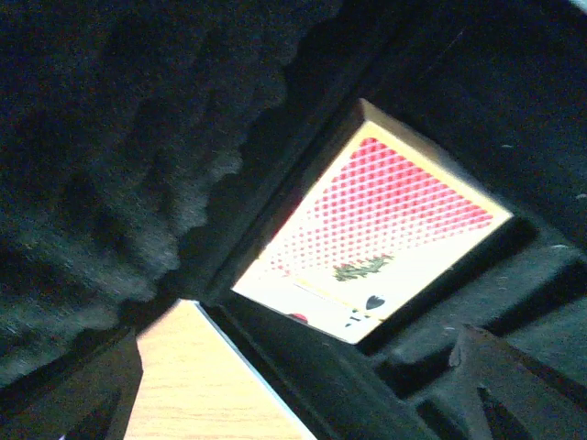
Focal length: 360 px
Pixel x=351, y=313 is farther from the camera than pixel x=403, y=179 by 4 cm.
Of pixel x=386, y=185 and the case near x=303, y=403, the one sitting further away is the case near x=303, y=403.
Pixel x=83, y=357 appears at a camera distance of 7 cm.
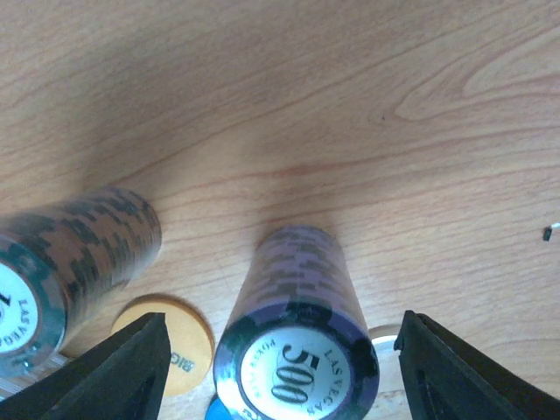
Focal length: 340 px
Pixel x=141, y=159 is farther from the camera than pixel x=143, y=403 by 6 cm.
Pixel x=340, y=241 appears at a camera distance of 15 cm.
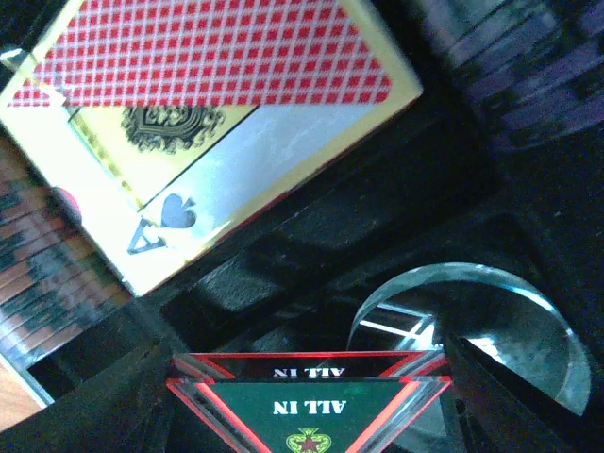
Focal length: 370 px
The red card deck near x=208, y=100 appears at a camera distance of 8 cm.
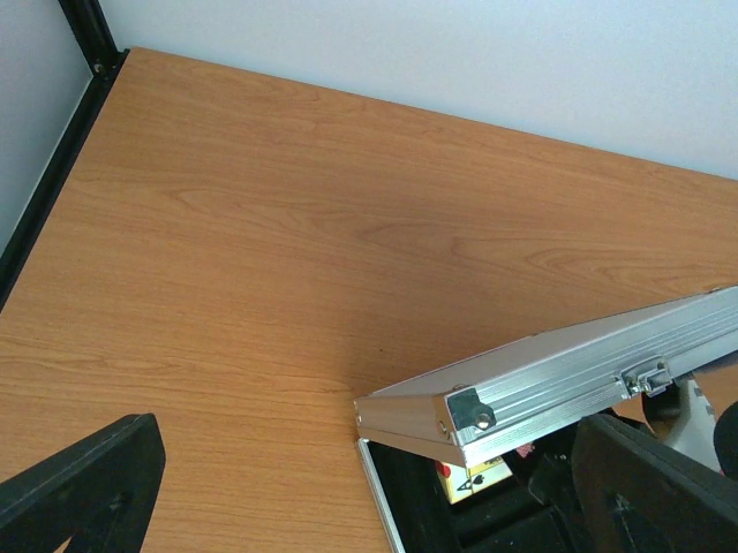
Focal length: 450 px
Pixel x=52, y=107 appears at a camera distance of 50 cm.
